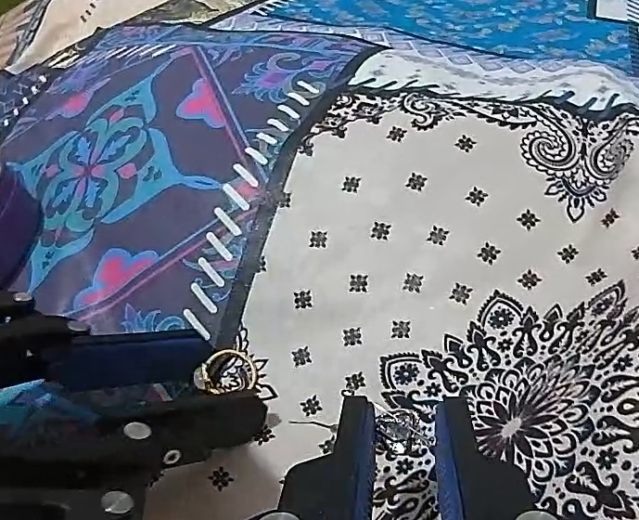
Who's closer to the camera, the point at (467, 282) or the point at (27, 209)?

The point at (467, 282)

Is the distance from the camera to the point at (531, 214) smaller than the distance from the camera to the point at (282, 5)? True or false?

True

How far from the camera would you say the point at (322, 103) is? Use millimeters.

238 millimeters

